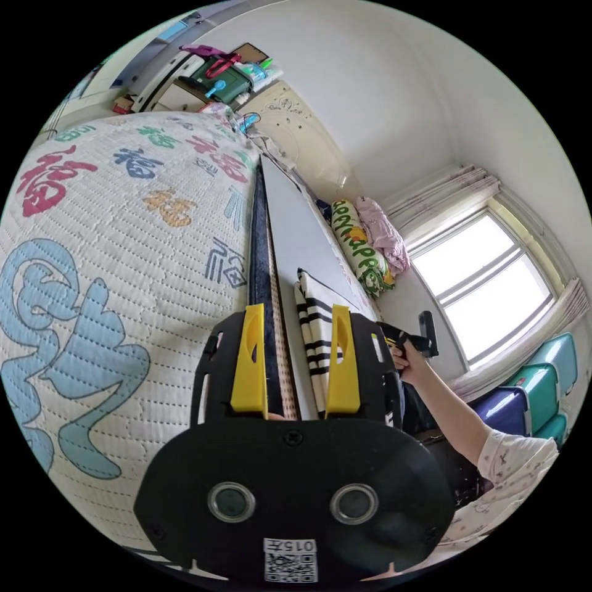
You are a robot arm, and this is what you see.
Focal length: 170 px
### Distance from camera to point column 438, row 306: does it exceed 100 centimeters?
yes

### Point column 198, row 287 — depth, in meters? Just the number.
0.193

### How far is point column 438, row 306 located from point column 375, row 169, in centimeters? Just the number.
222.1

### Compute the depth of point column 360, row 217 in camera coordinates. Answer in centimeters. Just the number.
197.4

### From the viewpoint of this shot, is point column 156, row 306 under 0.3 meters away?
yes

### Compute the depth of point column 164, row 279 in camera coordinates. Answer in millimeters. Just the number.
158

